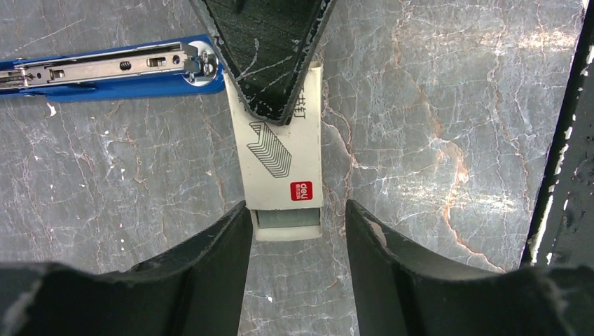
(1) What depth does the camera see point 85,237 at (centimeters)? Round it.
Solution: 26 centimeters
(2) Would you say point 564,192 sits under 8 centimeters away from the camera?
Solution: nope
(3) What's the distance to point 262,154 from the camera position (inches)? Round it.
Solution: 4 inches
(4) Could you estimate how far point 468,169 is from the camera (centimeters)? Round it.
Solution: 18 centimeters
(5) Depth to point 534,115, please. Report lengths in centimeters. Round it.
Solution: 17 centimeters
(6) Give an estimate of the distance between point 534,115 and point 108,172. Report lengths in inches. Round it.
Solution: 12 inches
